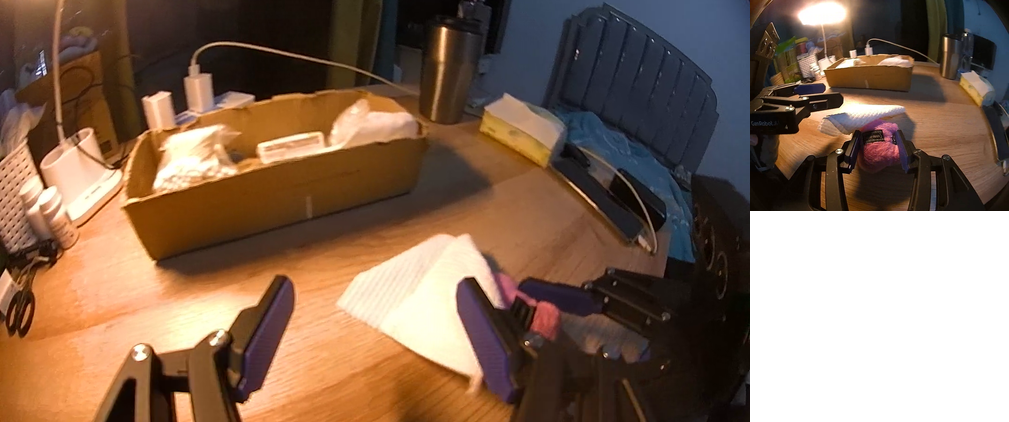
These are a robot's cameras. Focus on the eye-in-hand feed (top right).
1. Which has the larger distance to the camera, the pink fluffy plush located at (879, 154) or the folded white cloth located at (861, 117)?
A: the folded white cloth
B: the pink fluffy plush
A
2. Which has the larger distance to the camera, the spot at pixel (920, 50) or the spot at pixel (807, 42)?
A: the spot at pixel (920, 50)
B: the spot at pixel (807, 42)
A
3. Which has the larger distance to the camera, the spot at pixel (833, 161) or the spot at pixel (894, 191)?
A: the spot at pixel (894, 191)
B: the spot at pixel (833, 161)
A
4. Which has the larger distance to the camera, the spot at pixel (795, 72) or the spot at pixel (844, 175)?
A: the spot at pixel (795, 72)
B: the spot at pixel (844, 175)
A
